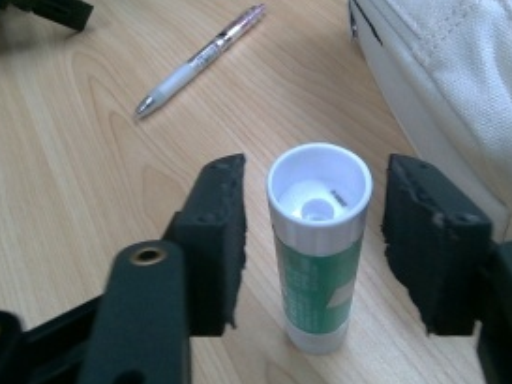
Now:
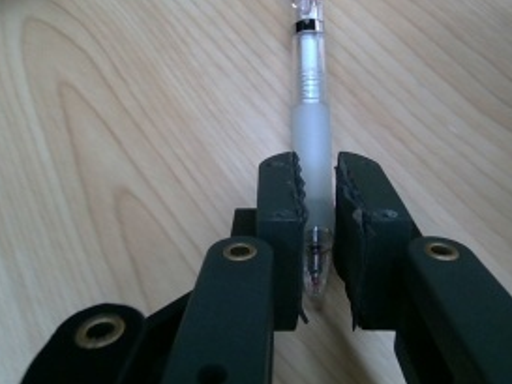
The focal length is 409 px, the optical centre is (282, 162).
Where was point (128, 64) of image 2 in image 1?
[122, 68]
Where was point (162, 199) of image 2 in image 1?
[130, 115]
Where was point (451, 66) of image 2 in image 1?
[274, 61]
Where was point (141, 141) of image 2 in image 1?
[124, 95]
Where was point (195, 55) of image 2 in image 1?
[154, 63]
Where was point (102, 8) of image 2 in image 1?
[112, 46]
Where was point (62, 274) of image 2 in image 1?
[84, 140]
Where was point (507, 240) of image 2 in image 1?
[277, 121]
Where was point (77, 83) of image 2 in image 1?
[97, 76]
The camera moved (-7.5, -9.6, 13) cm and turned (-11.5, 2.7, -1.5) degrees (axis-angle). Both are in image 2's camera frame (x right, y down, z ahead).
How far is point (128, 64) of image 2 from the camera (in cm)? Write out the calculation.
Same point in image 1: (122, 68)
Lens distortion: small
With the camera's turn undone = (122, 68) rotated by (11.5, -2.7, 1.5) degrees = (91, -32)
Parallax in y = -32 - 64 = -96 px
Pixels from centre = -32 - 162 = -194 px
Depth = (focal length × move down - pixels from centre × move ahead) / parallax = (409 × (-9.6) - (-194) × 13) / (-96) = (-3926.4 - (-2522)) / (-96) = -1404.4 / (-96) = 14.6 cm
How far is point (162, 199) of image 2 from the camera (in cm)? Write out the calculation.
Same point in image 1: (130, 115)
Lens distortion: small
With the camera's turn undone = (130, 115) rotated by (11.5, -2.7, 1.5) degrees = (102, 22)
Parallax in y = 22 - 199 = -177 px
Pixels from centre = 22 - 162 = -140 px
Depth = (focal length × move down - pixels from centre × move ahead) / parallax = (409 × (-9.6) - (-140) × 13) / (-177) = (-3926.4 - (-1820)) / (-177) = -2106.4 / (-177) = 11.9 cm
